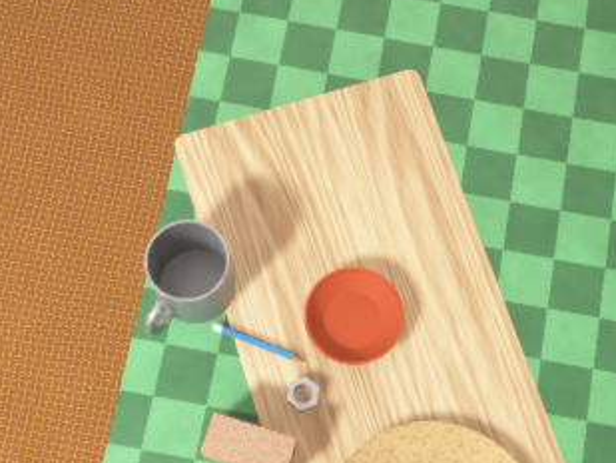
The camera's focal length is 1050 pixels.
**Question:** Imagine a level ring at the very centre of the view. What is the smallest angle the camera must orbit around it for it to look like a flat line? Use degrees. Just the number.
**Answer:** 73

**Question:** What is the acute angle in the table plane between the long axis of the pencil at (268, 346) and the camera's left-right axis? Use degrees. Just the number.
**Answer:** 22

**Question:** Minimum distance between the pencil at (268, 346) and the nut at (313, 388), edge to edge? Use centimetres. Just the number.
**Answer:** 2

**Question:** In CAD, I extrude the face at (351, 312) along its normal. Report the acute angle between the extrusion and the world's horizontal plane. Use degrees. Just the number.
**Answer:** 90

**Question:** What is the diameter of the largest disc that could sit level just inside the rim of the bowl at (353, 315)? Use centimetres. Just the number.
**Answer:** 10

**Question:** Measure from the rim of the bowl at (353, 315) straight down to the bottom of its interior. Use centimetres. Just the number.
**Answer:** 2

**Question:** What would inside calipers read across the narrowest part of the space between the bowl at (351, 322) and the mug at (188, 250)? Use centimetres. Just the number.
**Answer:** 8

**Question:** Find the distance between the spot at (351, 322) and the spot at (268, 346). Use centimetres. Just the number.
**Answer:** 9

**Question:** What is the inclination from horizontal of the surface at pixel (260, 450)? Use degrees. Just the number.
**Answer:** 0

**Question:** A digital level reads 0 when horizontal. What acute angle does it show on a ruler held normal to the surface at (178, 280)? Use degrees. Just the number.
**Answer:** 90

